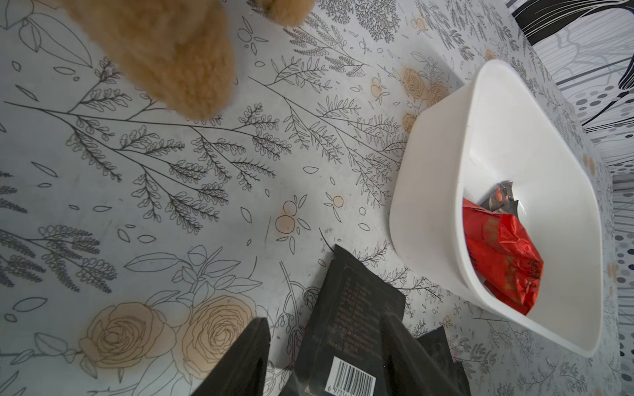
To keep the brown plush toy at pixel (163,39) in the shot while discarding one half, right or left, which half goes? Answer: right
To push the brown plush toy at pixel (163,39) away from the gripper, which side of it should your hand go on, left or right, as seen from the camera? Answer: right
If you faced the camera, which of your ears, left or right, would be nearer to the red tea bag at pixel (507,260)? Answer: left
